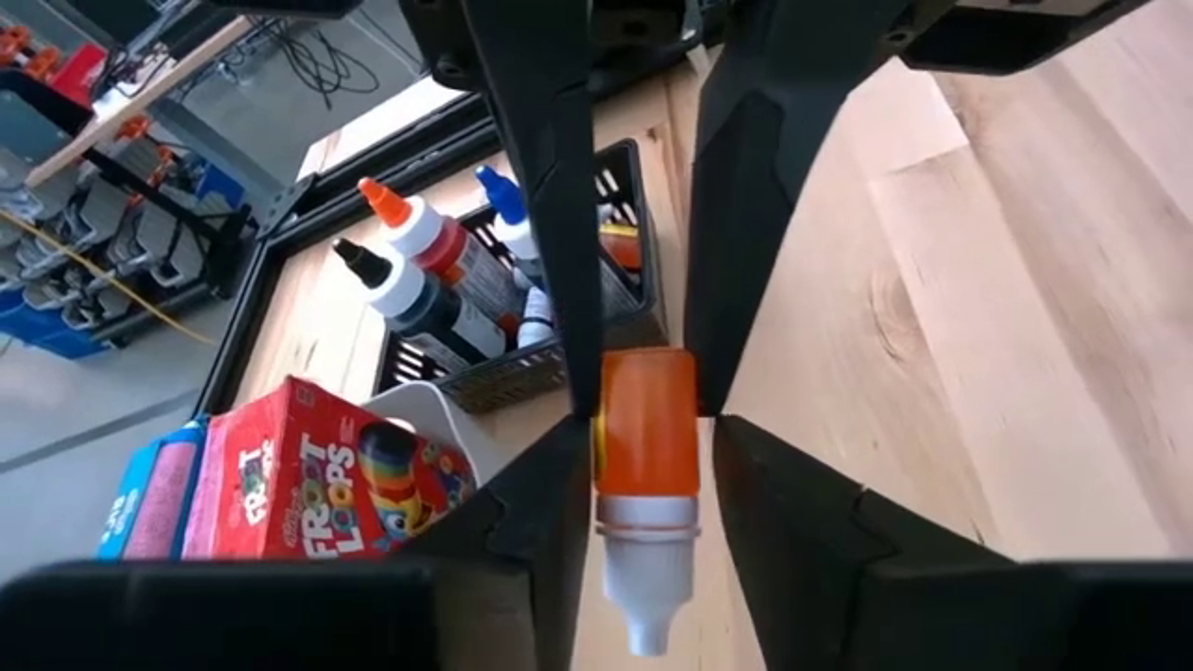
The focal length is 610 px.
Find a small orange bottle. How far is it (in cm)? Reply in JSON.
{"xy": [644, 427], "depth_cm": 9.7}
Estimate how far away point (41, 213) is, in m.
2.17
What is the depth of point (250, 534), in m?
0.19
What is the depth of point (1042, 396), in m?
0.21
